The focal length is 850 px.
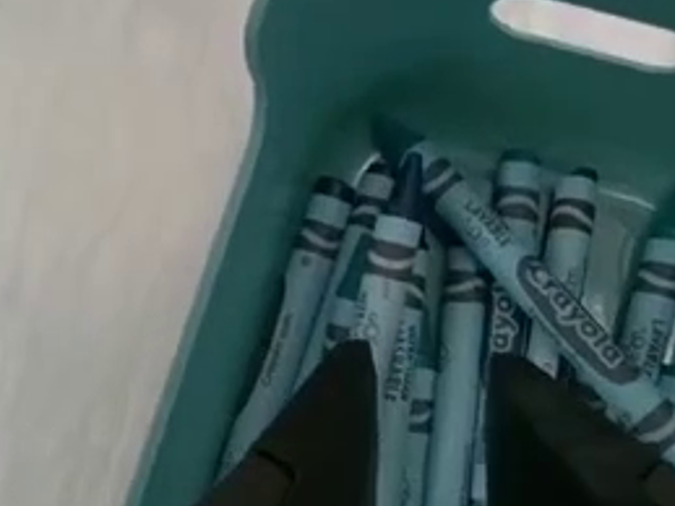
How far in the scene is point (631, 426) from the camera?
154 mm

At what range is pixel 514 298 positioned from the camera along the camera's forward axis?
0.162 meters

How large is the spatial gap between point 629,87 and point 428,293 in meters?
0.055

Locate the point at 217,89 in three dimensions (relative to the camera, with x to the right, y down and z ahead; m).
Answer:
(-0.027, -0.038, 0.193)

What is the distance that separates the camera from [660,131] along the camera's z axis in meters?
0.161

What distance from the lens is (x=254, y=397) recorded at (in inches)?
6.42

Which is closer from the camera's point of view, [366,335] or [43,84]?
[366,335]

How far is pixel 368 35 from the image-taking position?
15.5cm

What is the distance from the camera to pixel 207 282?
146 mm

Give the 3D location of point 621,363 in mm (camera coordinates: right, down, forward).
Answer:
(54, 21, 157)

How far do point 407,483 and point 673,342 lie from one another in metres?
0.060

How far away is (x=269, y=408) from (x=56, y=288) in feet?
0.191

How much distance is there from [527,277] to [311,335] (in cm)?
4.4

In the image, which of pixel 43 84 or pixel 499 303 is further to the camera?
pixel 43 84

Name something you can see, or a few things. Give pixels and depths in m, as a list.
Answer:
- teal crayons [506,311]: 0.164 m

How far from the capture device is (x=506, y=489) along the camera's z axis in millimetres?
85

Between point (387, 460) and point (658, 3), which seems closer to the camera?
point (658, 3)

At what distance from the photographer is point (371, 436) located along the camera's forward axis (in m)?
0.079
